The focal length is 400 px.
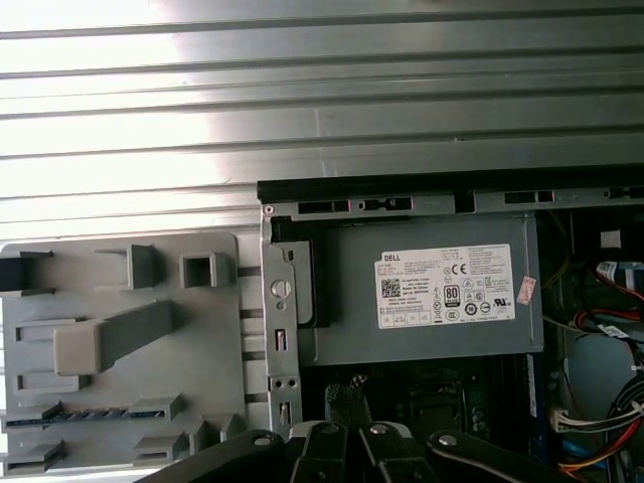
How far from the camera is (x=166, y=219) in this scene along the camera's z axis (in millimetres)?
377

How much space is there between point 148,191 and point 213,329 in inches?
5.70

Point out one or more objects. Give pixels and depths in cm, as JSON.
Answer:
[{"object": "labelled power supply", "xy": [423, 333], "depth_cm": 22.1}, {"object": "tray", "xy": [216, 343], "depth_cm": 36.9}, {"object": "tilted grey post", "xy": [112, 337], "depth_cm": 24.7}]

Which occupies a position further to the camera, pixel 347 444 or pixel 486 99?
pixel 486 99

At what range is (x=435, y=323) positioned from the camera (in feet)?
0.727

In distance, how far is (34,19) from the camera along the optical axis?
0.380 metres

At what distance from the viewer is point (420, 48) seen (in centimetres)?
38.6

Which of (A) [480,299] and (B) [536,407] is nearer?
(A) [480,299]

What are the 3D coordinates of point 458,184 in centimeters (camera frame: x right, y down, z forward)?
(7.3, -3.3, 21.2)

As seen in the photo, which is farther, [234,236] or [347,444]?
[234,236]

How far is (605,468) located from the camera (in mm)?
324

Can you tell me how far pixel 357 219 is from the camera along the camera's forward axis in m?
0.215

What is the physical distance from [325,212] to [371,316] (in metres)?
0.063

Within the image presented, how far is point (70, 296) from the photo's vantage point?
1.204 ft

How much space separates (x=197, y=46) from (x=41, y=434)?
391 millimetres

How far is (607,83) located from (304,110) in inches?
11.79

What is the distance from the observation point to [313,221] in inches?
8.41

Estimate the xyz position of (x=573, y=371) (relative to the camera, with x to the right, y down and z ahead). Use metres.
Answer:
(0.237, 0.117, 0.370)
